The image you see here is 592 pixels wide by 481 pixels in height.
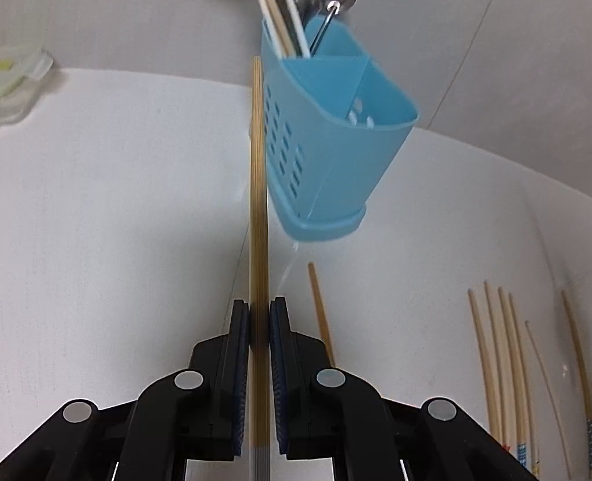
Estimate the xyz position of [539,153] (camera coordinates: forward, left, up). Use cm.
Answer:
(42.6, -36.2, 12.2)

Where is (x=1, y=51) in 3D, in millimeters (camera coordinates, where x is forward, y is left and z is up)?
(303, 385, 253)

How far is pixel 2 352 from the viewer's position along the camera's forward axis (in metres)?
0.202

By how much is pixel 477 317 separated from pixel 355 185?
0.179 m

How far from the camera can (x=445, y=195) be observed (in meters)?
0.380

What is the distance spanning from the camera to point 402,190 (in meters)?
0.368

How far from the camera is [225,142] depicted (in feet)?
1.171

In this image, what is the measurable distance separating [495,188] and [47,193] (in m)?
0.515

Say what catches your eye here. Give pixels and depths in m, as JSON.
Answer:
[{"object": "bamboo chopstick", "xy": [258, 194], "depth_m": 0.141}, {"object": "white counter", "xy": [85, 223], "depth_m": 0.277}]

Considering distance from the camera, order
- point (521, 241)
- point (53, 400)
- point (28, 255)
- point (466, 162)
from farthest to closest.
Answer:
point (466, 162) → point (521, 241) → point (28, 255) → point (53, 400)

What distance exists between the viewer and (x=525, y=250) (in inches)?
14.37

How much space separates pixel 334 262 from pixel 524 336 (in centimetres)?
22.0

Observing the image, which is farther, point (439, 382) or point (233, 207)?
point (233, 207)

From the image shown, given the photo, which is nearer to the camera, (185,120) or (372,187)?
(372,187)

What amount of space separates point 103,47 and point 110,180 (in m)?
0.209

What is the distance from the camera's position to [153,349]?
0.783ft

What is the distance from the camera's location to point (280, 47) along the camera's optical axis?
0.275 meters

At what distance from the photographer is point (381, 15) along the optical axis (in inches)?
12.32
